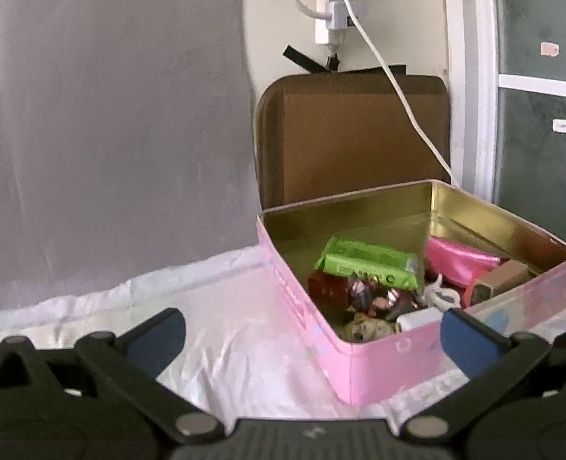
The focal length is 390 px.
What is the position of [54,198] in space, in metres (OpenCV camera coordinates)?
(-0.303, -0.039, 0.454)

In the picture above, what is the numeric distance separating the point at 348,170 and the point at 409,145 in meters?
0.116

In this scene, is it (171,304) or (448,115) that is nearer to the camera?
(171,304)

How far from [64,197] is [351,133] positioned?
0.406 meters

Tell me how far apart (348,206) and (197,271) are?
0.740ft

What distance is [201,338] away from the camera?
0.401 m

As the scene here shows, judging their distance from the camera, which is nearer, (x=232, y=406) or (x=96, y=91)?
(x=232, y=406)

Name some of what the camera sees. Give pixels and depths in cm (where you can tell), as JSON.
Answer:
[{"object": "pink packet", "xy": [459, 258], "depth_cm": 43.7}, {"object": "green packet", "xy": [365, 262]}, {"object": "white cable", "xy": [388, 72]}, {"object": "brown box", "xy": [501, 280]}, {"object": "pink tin box", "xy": [520, 317]}, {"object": "grey padded board", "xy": [74, 118], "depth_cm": 43.0}]

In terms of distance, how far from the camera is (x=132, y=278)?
1.710ft

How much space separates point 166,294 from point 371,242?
0.955ft

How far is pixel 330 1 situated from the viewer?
44.1 centimetres

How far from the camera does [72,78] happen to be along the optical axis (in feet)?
1.349

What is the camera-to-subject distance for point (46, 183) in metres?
0.443

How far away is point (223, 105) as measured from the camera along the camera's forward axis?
49.0 centimetres

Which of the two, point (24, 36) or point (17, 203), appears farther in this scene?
point (17, 203)

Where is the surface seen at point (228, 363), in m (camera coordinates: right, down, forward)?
(-0.054, 0.129, 0.361)

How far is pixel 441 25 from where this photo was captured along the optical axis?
55.6 centimetres

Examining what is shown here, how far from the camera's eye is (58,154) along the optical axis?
0.437 meters
